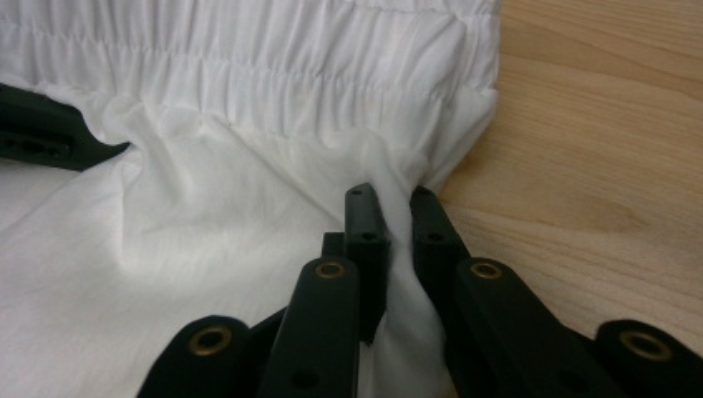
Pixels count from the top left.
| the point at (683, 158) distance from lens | 110mm. |
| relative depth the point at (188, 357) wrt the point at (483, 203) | -63mm. |
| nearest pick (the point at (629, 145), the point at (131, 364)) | The point at (131, 364). |
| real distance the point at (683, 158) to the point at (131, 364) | 169mm. |
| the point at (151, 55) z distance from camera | 118mm. |
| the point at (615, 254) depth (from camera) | 102mm. |
